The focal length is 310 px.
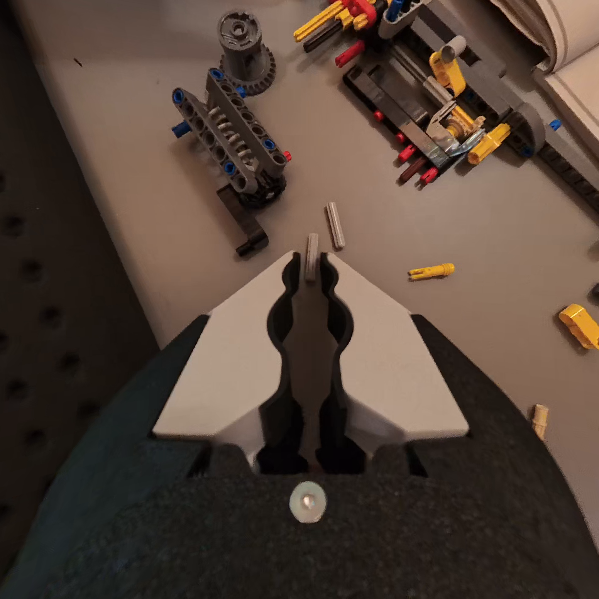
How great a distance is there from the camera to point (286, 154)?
14.5 centimetres

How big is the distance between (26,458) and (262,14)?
9.27 inches

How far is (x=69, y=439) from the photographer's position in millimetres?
133

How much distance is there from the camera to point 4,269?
0.450 feet

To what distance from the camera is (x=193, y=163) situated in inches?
6.25

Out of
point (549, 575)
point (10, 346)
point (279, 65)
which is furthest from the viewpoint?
point (279, 65)

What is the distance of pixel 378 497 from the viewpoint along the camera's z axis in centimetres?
5.1

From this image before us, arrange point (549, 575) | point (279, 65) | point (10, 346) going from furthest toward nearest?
point (279, 65) → point (10, 346) → point (549, 575)

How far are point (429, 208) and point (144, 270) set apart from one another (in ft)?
0.478

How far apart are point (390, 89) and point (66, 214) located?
0.538ft

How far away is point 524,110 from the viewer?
5.39 inches

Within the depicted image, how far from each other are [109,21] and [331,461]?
251mm

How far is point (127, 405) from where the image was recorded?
0.072m

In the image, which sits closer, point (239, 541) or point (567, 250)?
point (239, 541)

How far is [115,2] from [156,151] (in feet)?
0.281

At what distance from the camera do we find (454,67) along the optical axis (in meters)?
0.143

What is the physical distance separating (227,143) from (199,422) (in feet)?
0.372

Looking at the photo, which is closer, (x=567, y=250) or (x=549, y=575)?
(x=549, y=575)

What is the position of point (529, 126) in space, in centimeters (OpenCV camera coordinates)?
(10.9, -8.2, 13.8)

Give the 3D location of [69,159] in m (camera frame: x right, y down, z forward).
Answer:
(-0.109, -0.067, 0.152)

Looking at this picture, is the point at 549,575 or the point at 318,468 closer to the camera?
the point at 549,575

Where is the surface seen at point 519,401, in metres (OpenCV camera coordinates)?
(0.106, 0.049, 0.146)

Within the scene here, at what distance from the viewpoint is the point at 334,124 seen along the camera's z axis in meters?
0.158
